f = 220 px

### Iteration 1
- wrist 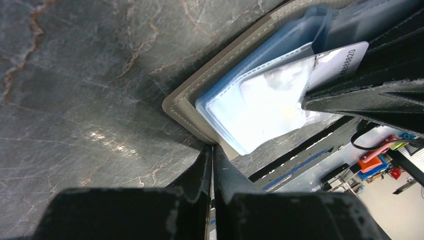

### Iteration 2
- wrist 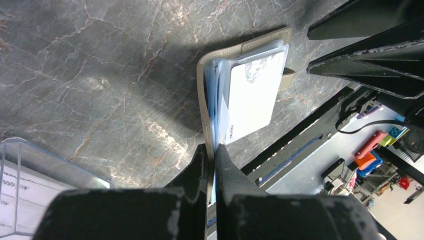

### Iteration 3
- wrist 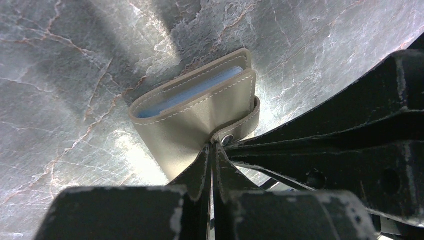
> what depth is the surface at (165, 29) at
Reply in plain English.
It's 10.2 cm away.
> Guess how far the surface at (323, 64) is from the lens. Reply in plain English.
Roughly 19.2 cm.
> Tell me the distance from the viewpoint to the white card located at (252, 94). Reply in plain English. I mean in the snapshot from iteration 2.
Around 18.9 cm.
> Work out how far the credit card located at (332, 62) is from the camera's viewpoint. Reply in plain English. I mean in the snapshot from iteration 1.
Around 9.9 cm.
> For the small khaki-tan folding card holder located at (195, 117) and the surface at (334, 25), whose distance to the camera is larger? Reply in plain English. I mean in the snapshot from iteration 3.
The farther one is the surface at (334, 25).
